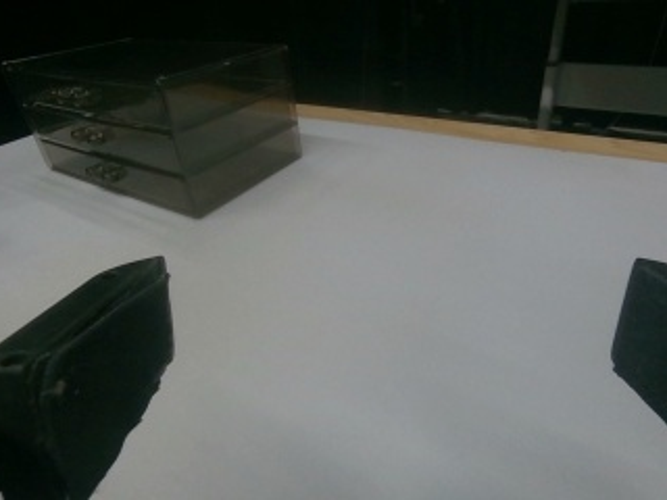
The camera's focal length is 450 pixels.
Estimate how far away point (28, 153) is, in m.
0.516
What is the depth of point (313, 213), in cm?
34.6
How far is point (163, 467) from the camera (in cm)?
18.5
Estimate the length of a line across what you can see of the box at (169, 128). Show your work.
Physical size ≈ 25.4 cm
Endpoints: (32, 128), (297, 128)
Size in pixels = 297 - 32 = 265 px
